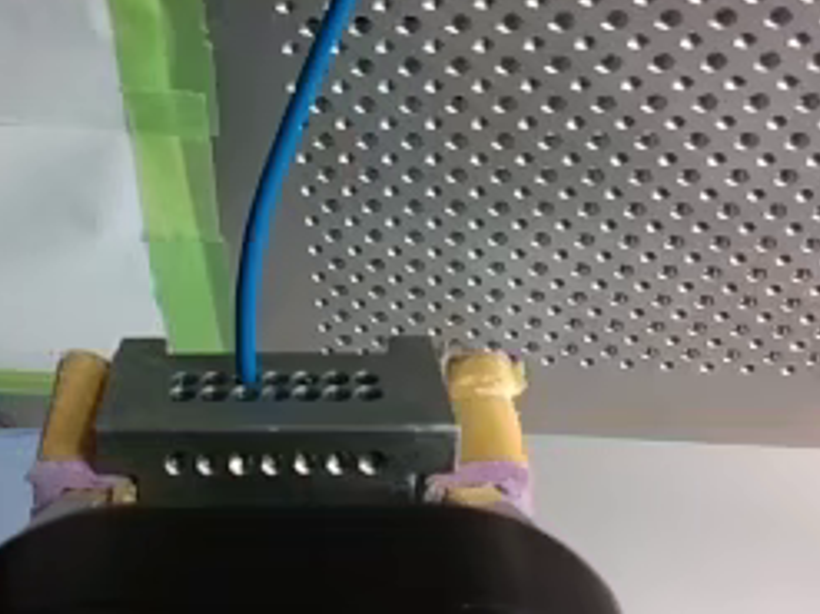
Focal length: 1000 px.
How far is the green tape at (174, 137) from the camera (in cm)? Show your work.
Real size: about 4.2 cm
Opposite edges: (125, 88), (214, 77)
Apparent size = sqrt((214 - 125)^2 + (88 - 77)^2) = 90 px
Depth = focal length * real size / apparent size = 1000 * 4.2 / 90 = 46.7 cm
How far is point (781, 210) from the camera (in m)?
0.453
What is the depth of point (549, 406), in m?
0.570
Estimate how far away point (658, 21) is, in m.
0.394
